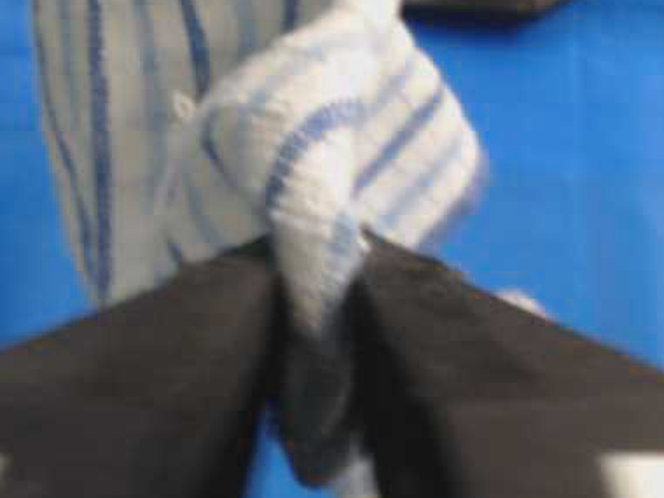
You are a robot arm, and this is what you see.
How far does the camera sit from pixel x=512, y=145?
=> 66.6 centimeters.
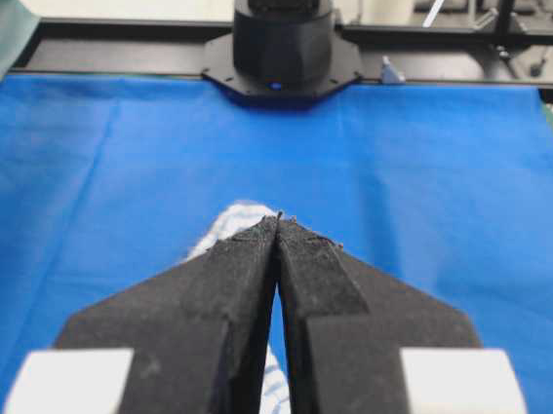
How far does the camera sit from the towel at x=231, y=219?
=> 58.1 centimeters.
